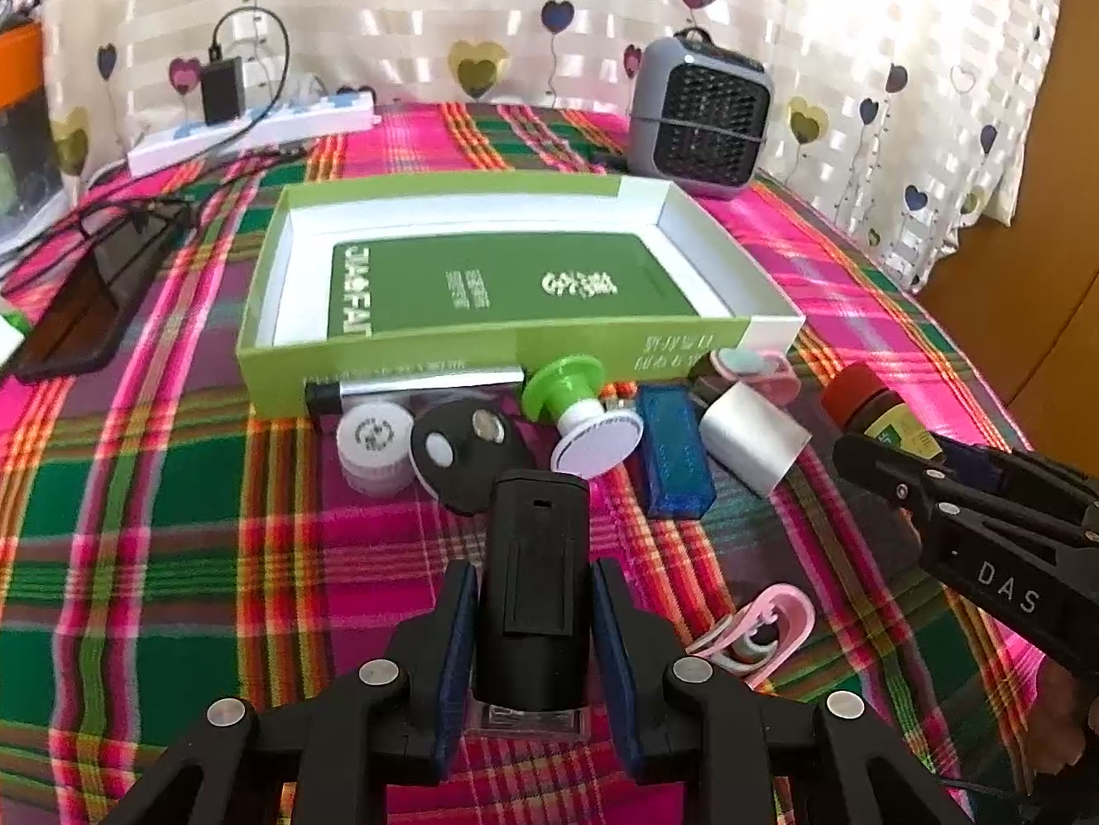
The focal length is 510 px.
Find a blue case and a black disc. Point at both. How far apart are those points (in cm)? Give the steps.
Blue case: pixel (678, 479), depth: about 16.8 cm
Black disc: pixel (480, 460), depth: about 15.4 cm
Offset in the image plane: about 6.6 cm
Depth offset = 16.8 - 15.4 = 1.4 cm
Total distance = sqrt(offset in the image plane^2 + depth offset^2) = sqrt(6.6^2 + 1.4^2) = 6.7 cm
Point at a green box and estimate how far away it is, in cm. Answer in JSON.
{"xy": [664, 288], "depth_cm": 26.5}
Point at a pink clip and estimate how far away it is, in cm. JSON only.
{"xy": [779, 602], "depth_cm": 14.2}
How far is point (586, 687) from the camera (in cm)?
9.9
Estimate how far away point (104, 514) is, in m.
0.140
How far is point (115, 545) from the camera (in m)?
0.134
